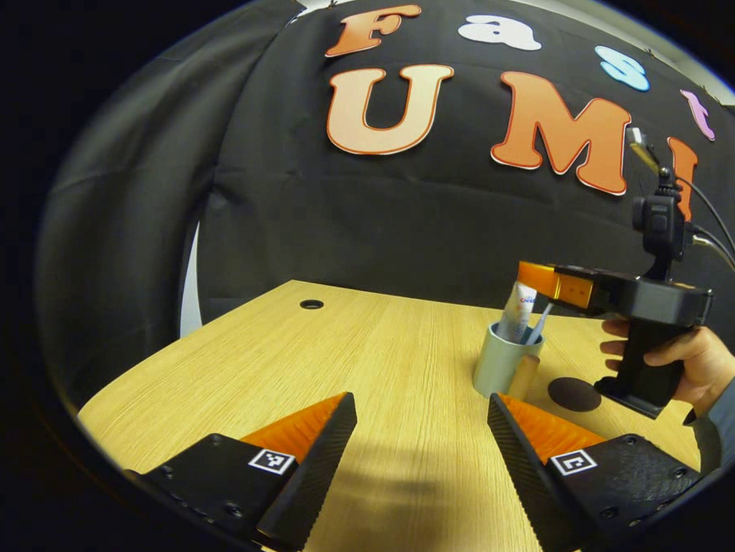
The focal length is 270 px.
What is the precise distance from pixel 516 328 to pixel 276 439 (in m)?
0.29

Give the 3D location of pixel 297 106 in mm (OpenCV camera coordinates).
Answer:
(-242, -557, 598)

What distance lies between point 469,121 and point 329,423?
0.69 metres

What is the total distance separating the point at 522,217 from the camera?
21.60 inches

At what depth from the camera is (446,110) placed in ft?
1.64

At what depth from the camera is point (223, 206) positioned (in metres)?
0.74

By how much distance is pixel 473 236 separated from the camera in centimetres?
60.6

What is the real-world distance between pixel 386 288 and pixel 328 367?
39.1cm

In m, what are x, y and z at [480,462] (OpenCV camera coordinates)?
(0.103, 0.223, 0.186)

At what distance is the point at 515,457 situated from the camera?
2.90 inches

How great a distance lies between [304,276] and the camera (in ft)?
2.59

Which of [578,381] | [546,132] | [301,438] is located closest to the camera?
[301,438]

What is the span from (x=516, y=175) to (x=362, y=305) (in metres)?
0.53

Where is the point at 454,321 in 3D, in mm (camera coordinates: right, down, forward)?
(199, 119, 567)

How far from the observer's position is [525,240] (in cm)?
56.7

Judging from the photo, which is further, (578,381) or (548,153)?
(548,153)

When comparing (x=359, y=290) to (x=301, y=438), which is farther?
(x=359, y=290)

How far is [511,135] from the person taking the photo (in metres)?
0.47

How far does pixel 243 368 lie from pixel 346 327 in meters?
0.23

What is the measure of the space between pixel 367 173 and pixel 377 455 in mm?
653

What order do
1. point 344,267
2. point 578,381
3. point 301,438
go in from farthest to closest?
point 344,267, point 578,381, point 301,438

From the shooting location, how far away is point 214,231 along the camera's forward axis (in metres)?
0.78

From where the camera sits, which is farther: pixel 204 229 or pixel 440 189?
pixel 204 229
